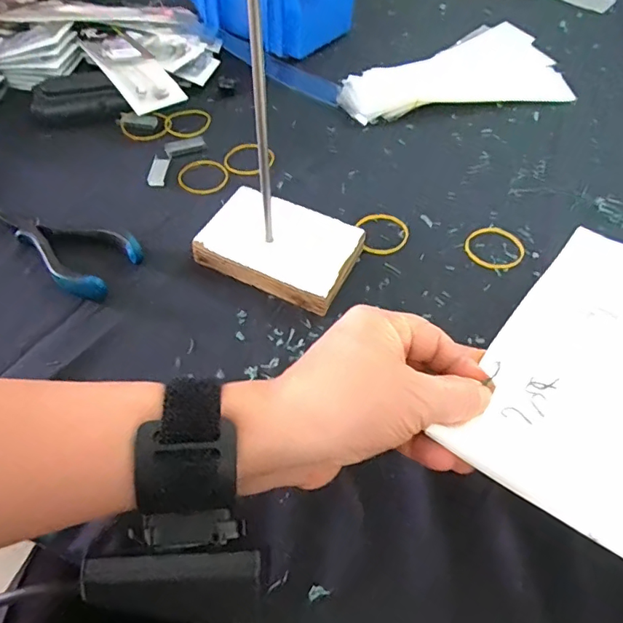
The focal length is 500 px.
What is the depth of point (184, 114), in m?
0.453
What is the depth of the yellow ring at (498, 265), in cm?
36.7
